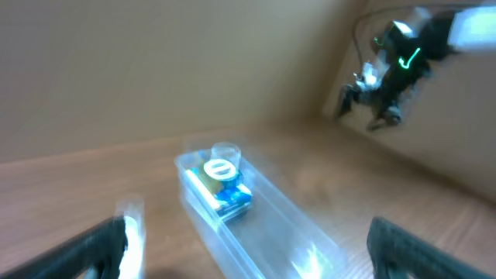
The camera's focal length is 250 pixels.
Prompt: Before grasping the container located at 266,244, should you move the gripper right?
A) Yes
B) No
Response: A

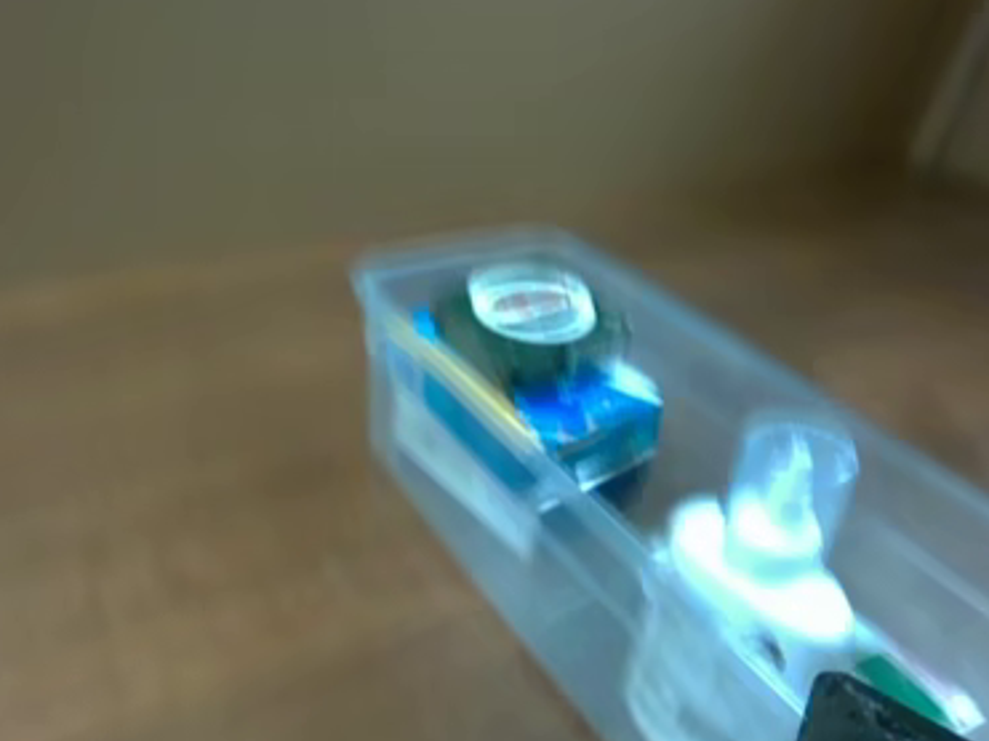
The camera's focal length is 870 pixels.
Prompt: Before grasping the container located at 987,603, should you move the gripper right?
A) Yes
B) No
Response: A

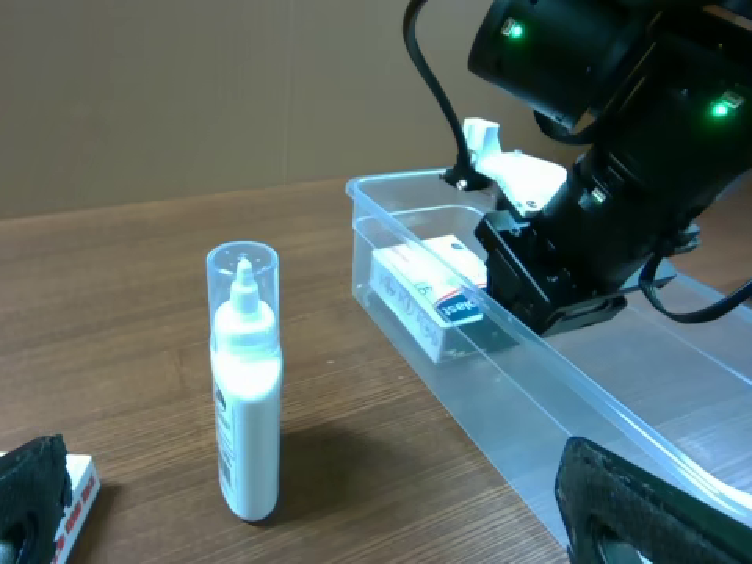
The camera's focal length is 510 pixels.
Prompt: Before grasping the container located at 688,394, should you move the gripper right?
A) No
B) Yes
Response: B

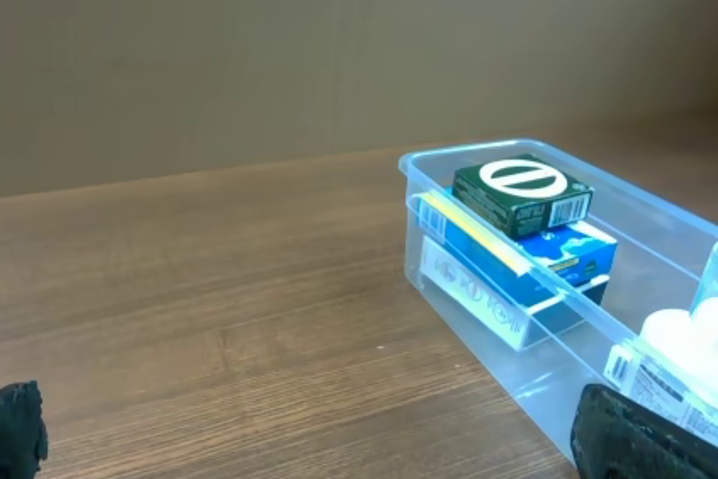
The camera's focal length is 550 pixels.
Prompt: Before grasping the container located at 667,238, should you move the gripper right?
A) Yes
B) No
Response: A

